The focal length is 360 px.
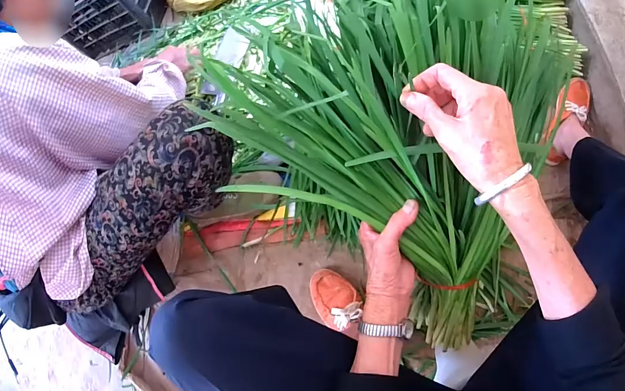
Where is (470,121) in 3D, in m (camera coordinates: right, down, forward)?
(0.122, -0.062, 0.258)

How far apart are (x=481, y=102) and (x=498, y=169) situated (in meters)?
0.06

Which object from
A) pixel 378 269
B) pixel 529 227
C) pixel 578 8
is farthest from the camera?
pixel 578 8

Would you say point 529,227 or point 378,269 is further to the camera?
point 378,269

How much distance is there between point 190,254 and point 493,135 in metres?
0.74

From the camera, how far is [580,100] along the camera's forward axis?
62.9 centimetres

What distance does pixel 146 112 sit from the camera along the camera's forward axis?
52.9 centimetres

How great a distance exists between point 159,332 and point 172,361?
3.3 cm

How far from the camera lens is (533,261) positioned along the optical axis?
0.827ft

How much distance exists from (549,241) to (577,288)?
5.2 cm

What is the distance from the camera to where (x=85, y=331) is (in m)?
0.63

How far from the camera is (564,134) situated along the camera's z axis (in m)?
0.59

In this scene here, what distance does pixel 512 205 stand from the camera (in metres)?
0.24

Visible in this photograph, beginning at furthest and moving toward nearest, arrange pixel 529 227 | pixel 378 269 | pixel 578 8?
pixel 578 8, pixel 378 269, pixel 529 227

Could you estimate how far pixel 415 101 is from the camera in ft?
0.97

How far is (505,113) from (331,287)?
53.1 centimetres

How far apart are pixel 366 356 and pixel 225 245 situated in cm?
51.6

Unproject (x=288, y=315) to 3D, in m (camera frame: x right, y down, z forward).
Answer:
(-0.028, 0.130, 0.376)

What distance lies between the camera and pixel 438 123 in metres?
0.28

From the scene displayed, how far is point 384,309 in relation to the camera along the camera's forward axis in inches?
14.79

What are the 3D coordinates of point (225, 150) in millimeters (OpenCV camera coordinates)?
(-110, -59, 441)
